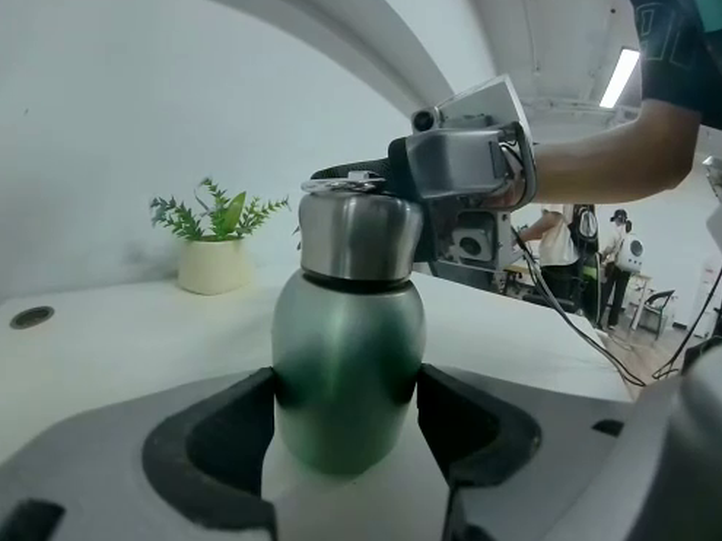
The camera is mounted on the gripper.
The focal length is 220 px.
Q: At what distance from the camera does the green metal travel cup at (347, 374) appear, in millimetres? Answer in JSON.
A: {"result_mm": 68}
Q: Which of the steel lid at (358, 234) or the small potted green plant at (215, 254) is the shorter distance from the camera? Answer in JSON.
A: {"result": "steel lid"}
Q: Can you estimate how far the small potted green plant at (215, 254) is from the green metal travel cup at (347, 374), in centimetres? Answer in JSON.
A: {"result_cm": 29.1}
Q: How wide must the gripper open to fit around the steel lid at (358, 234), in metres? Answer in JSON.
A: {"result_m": 0.028}
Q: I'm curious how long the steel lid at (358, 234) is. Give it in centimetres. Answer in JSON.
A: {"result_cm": 4.1}
